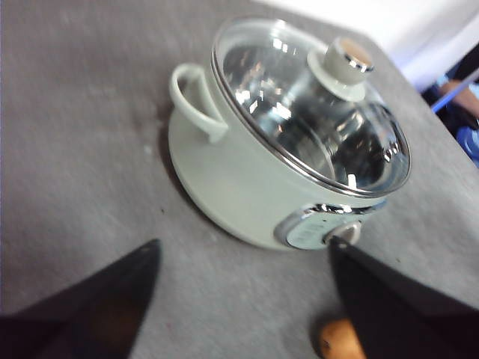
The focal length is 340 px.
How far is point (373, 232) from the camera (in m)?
0.50
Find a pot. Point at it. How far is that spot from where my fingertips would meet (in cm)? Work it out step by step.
Where the fingertips would meet: at (244, 248), depth ≈ 13.3 cm
Pot: at (326, 162), depth ≈ 41.5 cm
Ahead = object depth - fingertip depth = 41.5 - 13.3 = 28.2 cm
Right of the fingertips ≈ 10.0 cm
Down from the fingertips ≈ -4.8 cm
Distance = sqrt(ahead^2 + right^2 + down^2) = sqrt(28.2^2 + 10.0^2 + (-4.8)^2) = 30.3 cm
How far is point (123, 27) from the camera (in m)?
0.48
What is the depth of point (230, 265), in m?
0.35
